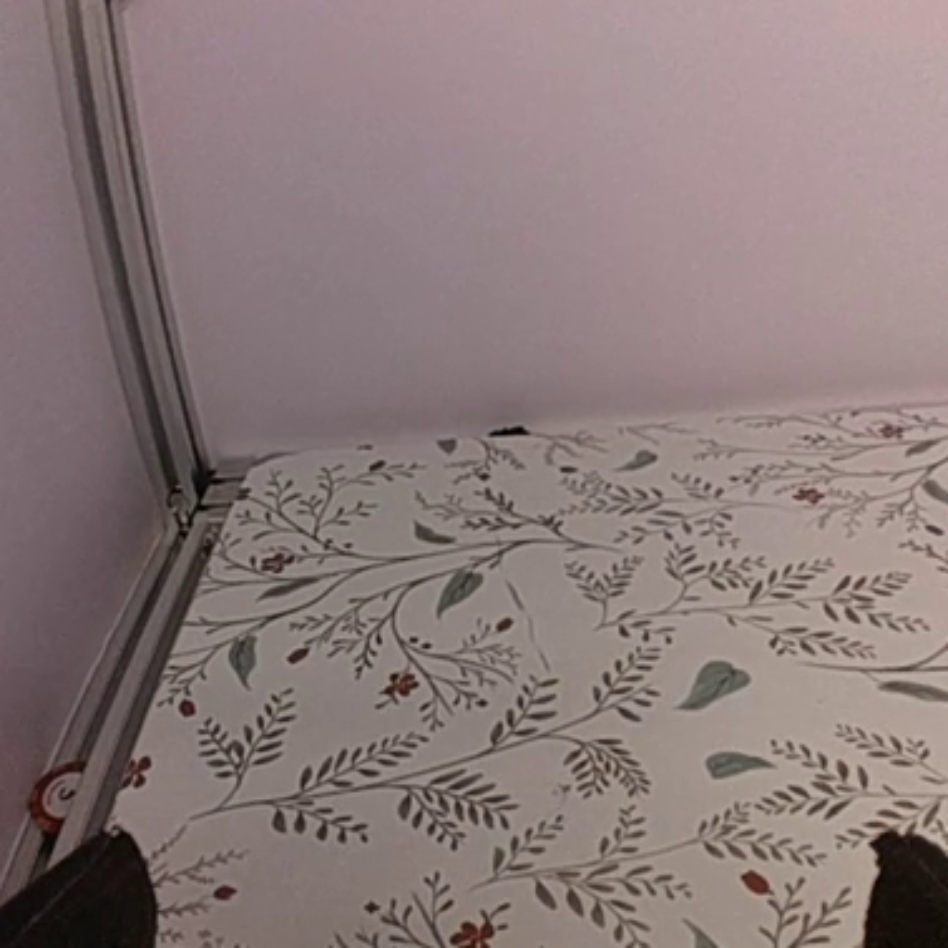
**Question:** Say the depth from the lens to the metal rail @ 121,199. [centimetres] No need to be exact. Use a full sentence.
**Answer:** The range from the camera to the metal rail @ 121,199 is 42 cm.

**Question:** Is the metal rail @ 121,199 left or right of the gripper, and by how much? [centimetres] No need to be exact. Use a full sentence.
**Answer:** Relative to the jaws, the side-to-side position of the metal rail @ 121,199 is 21 cm to the left.

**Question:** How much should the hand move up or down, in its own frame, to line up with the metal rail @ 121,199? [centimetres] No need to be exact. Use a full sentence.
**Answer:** The TCP, moving up or down in the tool frame to center on the metal rail @ 121,199, needs to go 4 cm up.

